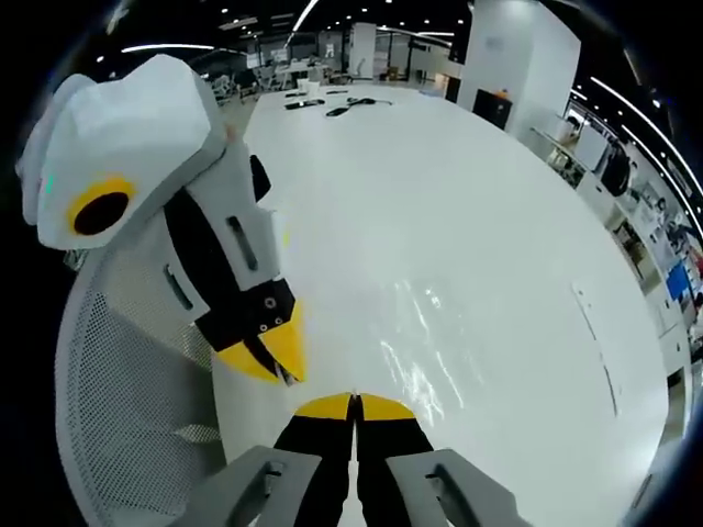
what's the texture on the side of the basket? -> a mesh with lots of tiny holes
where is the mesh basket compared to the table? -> it's right next to the table, on the left side.
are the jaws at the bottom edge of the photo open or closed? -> they're closed, or very nearly so, with the tips together.
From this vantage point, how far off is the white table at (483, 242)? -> 332mm
